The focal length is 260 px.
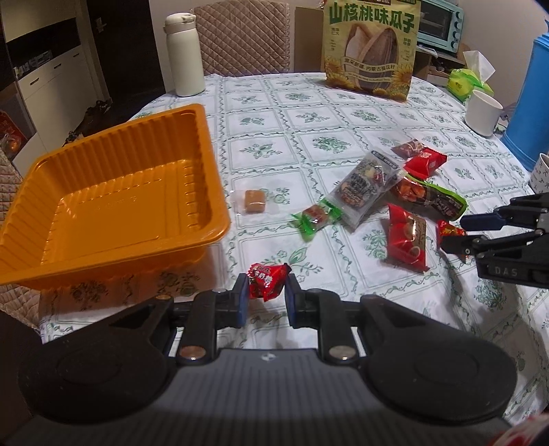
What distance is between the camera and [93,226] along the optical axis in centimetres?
25.5

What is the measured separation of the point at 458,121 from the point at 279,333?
57.4cm

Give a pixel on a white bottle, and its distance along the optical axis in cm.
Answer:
(183, 55), 41.7 cm

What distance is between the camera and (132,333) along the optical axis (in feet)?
0.206

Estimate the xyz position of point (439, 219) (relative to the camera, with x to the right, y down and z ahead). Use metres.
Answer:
(0.200, 0.002, 0.250)

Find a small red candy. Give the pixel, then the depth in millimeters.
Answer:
(268, 280), 145 millimeters

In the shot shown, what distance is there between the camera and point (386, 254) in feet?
0.736

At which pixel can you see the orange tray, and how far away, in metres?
(205, 165), 0.214 metres

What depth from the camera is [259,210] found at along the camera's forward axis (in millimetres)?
264

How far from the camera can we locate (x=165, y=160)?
1.035 ft

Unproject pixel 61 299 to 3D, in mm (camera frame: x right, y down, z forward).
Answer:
(-216, 86, 192)

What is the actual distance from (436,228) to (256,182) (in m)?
0.215

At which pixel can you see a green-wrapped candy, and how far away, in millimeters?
(315, 216), 240 millimeters

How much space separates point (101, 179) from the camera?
0.982ft

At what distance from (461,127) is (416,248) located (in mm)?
425

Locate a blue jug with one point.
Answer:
[535, 103]

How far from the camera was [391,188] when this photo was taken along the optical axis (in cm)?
23.9

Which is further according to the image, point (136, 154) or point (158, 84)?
point (158, 84)

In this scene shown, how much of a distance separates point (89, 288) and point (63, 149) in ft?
0.660

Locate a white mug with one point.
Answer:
(484, 111)

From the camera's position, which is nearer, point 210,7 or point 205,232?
point 205,232

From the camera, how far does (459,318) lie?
17.2cm

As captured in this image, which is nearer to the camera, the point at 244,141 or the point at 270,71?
the point at 244,141
